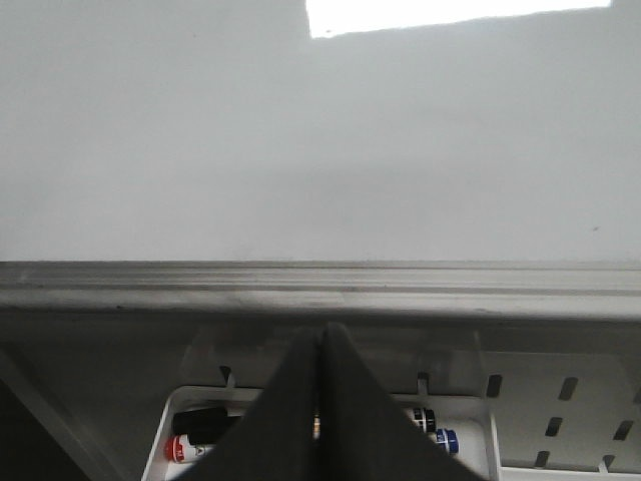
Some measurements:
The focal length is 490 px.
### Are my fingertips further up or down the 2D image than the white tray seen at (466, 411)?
up

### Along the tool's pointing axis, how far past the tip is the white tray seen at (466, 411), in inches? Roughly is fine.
6 inches

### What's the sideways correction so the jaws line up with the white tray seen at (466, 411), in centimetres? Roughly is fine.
right 9 centimetres

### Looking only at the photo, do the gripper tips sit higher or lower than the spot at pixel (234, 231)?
lower

